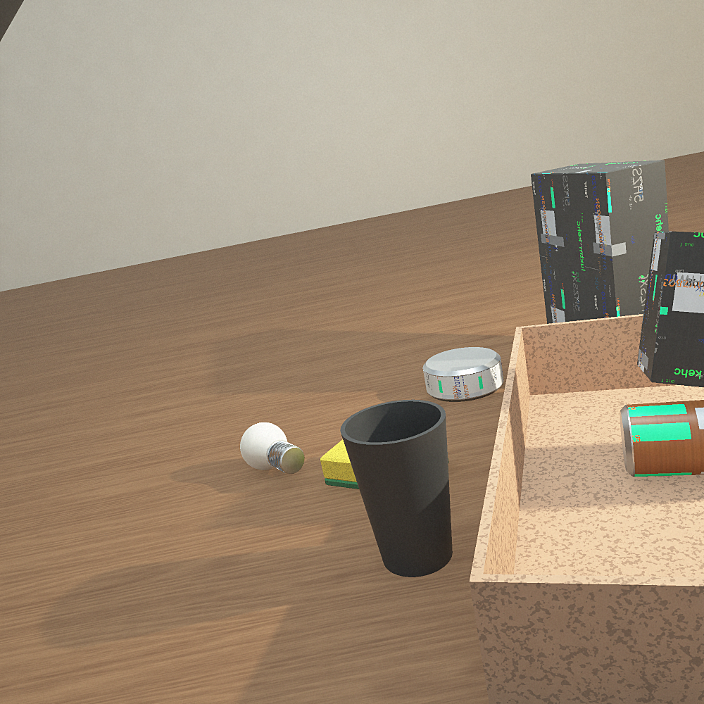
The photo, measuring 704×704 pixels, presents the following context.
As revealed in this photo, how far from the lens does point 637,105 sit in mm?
2750

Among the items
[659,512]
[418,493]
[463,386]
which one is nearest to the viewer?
[418,493]

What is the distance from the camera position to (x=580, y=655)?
0.30m

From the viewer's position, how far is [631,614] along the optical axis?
0.29 metres

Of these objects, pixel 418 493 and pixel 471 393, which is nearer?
pixel 418 493

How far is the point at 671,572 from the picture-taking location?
0.39m

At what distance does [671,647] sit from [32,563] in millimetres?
481

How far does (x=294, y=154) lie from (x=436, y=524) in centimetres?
248.8

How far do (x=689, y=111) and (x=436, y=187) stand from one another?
109.6cm

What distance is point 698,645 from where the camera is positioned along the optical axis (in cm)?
28.2

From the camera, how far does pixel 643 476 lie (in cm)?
48.4

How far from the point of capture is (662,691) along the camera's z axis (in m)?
0.29

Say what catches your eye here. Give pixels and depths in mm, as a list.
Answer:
- cup (404, 482): 408 mm
- box (598, 236): 642 mm

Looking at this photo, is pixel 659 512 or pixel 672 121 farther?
pixel 672 121

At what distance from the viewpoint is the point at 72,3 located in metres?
2.52

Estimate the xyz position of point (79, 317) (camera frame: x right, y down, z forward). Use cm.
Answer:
(-71.1, -9.1, 174.0)

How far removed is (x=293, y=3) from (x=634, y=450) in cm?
256.6

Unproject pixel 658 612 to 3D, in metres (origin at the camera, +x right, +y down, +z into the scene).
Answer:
(0.130, 0.110, 0.282)
